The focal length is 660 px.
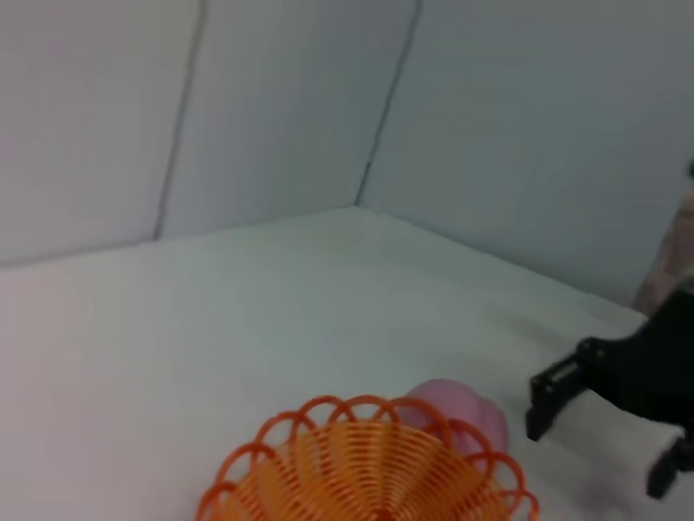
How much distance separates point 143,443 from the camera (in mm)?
329

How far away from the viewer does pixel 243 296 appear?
53.5 centimetres

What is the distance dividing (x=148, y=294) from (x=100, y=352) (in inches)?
3.81

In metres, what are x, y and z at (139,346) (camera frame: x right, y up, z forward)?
(-0.125, -0.052, 0.415)

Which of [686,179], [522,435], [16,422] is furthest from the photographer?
[686,179]

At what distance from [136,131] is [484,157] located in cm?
51.5

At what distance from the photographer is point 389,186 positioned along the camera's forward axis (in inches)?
37.51

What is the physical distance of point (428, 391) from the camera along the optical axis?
0.383 m

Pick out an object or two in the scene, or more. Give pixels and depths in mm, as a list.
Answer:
- basket (370, 473): 345 mm
- peach (462, 416): 368 mm

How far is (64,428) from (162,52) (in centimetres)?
32.1

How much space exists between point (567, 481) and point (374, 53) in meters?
0.587

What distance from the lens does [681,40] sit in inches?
31.45

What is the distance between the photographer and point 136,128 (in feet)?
1.747

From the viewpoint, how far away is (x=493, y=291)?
752 millimetres

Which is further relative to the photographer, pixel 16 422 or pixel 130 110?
pixel 130 110

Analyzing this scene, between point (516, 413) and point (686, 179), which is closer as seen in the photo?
point (516, 413)

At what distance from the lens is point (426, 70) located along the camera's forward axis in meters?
0.907

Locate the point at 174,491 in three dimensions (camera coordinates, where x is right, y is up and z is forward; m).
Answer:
(-0.075, -0.104, 0.303)
